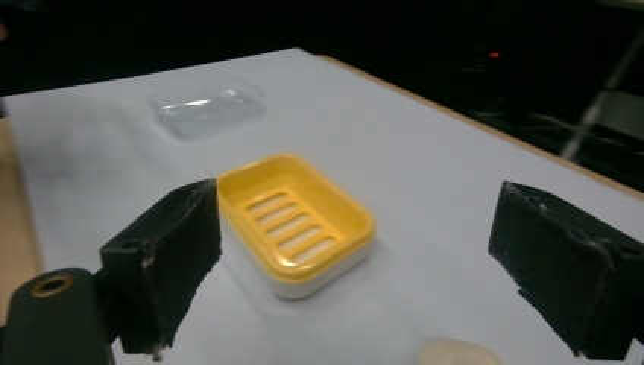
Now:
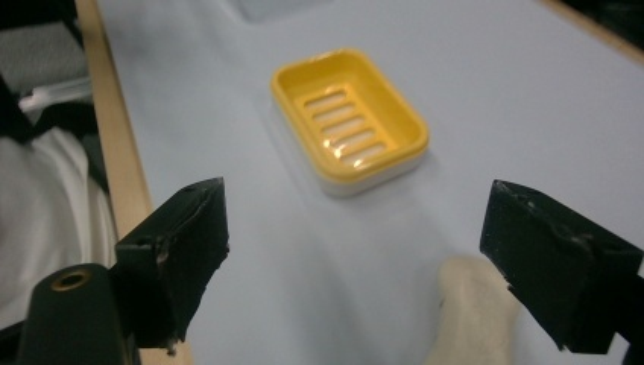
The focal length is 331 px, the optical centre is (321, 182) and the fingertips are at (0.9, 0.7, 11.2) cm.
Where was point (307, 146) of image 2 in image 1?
[255, 249]
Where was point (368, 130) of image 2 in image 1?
[314, 226]
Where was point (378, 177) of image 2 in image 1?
[333, 270]
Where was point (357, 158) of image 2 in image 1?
[308, 255]
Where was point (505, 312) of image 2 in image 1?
out of view
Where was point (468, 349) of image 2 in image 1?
out of view
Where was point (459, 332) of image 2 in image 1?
out of view
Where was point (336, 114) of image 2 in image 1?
[279, 215]
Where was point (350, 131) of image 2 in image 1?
[296, 230]
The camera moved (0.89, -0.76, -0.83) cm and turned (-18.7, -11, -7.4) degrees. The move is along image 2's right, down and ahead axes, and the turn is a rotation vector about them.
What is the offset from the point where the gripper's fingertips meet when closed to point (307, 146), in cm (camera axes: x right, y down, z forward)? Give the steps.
Same point in image 1: (255, 249)
Lens distortion: small
Corrected for the turn = (255, 249) rotated by (18.7, 11, 7.4) degrees = (319, 135)
Disparity in x = 319 - 307 = 12 px
Pixels from centre = 319 - 321 = -2 px
Depth = (focal length × move right - pixels from centre × move ahead) / disparity = (331 × 0.89 - (-2) × (-0.83)) / 12 = (294.59 - 1.66) / 12 = 292.93 / 12 = 24.4 cm
Right of the camera = (x - centre x) × depth / focal length = (307 - 321) × 24.4 / 331 = -1.0 cm
Down from the camera = (y - centre y) × depth / focal length = (146 - 182) × 24.4 / 331 = -2.7 cm
Offset = (right, down, depth) - fingertips = (-1.0, -2.7, 24.4) - (0.9, 0.7, 11.2) = (-1.9, -3.4, 13.2) cm
Between the fingers? no
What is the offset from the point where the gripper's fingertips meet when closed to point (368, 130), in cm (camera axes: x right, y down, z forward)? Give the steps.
Same point in image 1: (314, 226)
Lens distortion: small
Corrected for the turn = (314, 226) rotated by (18.7, 11, 7.4) degrees = (380, 120)
Disparity in x = 380 - 368 = 12 px
Pixels from centre = 380 - 321 = 59 px
Depth = (focal length × move right - pixels from centre × move ahead) / disparity = (331 × 0.89 - 59 × (-0.83)) / 12 = (294.59 - (-48.97)) / 12 = 343.56 / 12 = 28.6 cm
Right of the camera = (x - centre x) × depth / focal length = (368 - 321) × 28.6 / 331 = 4.1 cm
Down from the camera = (y - centre y) × depth / focal length = (130 - 182) × 28.6 / 331 = -4.5 cm
Offset = (right, down, depth) - fingertips = (4.1, -4.5, 28.6) - (0.9, 0.7, 11.2) = (3.2, -5.2, 17.4) cm
Between the fingers? no
